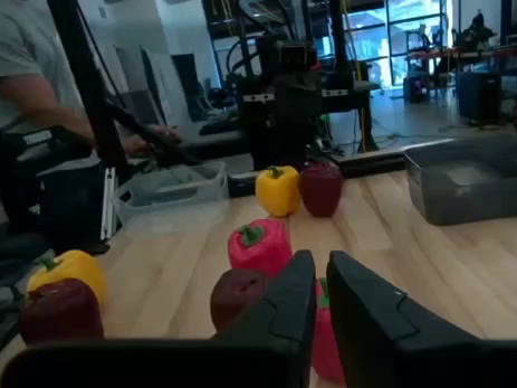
Told to pick the object farther left in the photo, which should the robot choose: the yellow bell pepper at (74, 264) or the red pepper at (259, 245)? The yellow bell pepper.
For a grab at the centre of this view, which way should the robot correct to get the dark grey bin at (478, 183), left or right? Right.
For the red pepper at (259, 245) to have a smaller x coordinate than the yellow bell pepper at (74, 264), which way must the x-axis increase across the image: right or left? Left.
Is there more horizontal room between the dark grey bin at (478, 183) and the right edge of the photo than between it and the left edge? No.
